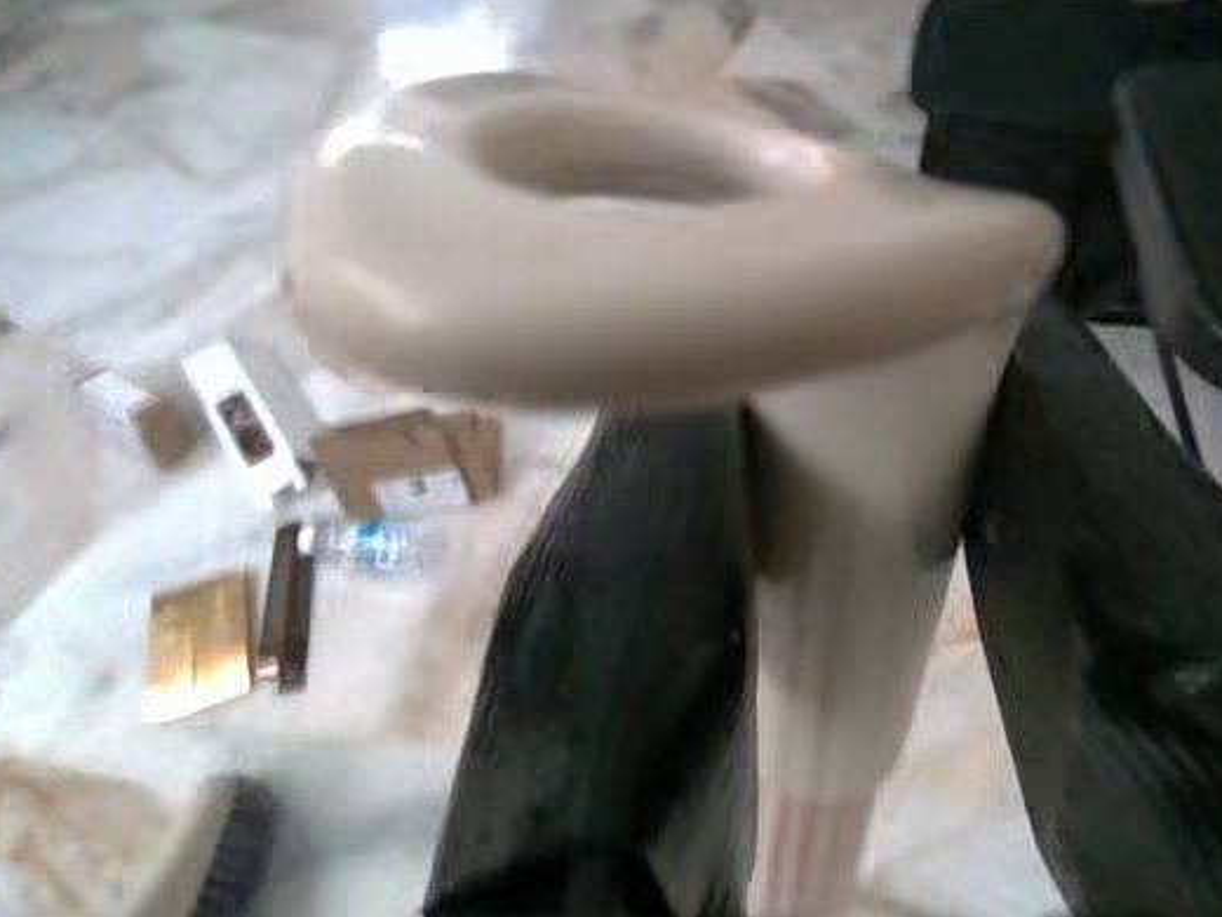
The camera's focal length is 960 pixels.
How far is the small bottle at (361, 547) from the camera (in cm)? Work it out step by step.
Real size ≈ 12.5 cm
Edges: (313, 547), (438, 547)
Size in pixels = 438 - 313 = 125 px
Distance = focal length × real size / size in pixels = 960 × 12.5 / 125 = 96.0 cm
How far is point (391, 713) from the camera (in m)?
0.834
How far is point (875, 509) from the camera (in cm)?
7.8
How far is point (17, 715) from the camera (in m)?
0.860
